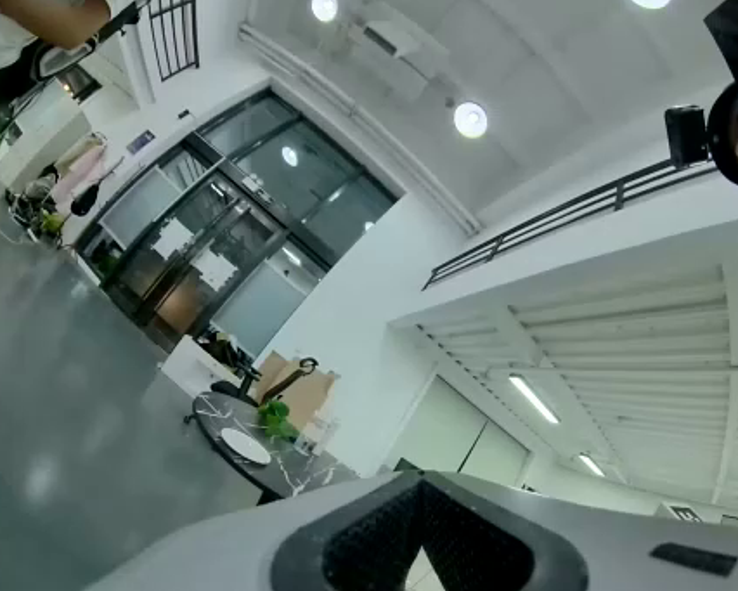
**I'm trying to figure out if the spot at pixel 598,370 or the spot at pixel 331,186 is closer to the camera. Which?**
The spot at pixel 598,370

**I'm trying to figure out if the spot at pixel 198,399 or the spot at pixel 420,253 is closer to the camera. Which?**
The spot at pixel 198,399

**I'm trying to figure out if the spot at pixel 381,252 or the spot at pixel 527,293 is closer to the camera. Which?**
The spot at pixel 527,293

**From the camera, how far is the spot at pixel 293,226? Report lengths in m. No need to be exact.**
Approximately 4.3 metres

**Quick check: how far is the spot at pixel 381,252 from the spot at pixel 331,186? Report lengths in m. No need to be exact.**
Approximately 1.6 metres

